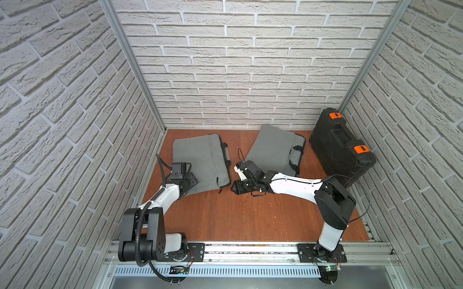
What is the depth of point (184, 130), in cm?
124.5
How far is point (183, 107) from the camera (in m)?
1.137
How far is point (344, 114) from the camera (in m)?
1.115
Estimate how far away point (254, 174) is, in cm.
69.9
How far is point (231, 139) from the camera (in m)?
1.177
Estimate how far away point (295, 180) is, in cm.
57.1
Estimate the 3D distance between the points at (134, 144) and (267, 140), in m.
0.764
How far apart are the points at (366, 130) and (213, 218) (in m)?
0.908
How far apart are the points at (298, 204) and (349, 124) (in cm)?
59.0
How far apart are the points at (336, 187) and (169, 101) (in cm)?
101.8
